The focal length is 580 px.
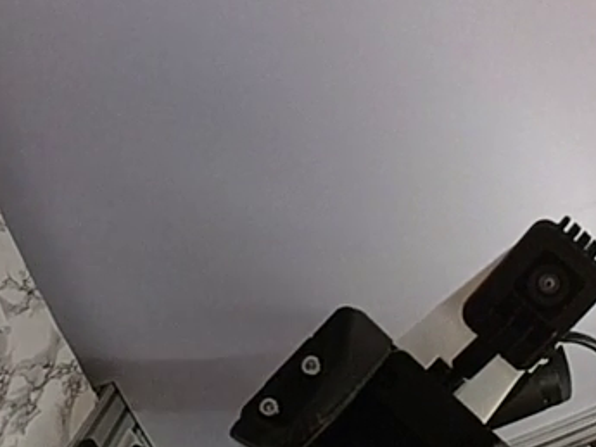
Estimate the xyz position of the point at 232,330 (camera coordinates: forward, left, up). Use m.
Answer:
(0.721, 0.082, -0.134)

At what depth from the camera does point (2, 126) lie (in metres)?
0.668

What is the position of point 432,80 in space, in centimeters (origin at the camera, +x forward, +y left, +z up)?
(62.8, -15.0, 16.0)

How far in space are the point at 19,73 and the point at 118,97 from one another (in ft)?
0.454

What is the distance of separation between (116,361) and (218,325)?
156 mm

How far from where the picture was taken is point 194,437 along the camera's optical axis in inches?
30.31

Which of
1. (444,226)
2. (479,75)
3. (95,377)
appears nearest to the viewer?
(479,75)

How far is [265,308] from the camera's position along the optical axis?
71.0cm

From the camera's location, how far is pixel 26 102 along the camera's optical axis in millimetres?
660

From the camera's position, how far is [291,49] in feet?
2.068

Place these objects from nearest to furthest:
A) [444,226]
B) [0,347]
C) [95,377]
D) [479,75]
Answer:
1. [0,347]
2. [479,75]
3. [444,226]
4. [95,377]

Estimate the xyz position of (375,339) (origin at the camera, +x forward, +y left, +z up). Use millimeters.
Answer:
(201, -27, -41)

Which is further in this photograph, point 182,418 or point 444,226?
point 182,418

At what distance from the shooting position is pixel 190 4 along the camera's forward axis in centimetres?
62.4

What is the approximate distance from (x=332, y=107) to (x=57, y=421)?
480 mm

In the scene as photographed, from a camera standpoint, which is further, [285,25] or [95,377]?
[95,377]

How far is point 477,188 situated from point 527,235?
47.7 cm

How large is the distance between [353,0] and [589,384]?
584 mm

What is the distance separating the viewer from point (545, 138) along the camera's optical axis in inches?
24.97

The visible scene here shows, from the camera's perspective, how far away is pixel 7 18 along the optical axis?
0.635m

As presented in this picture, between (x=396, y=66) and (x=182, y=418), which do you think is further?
(x=182, y=418)

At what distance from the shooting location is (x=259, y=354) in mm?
728

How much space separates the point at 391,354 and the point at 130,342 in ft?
1.953
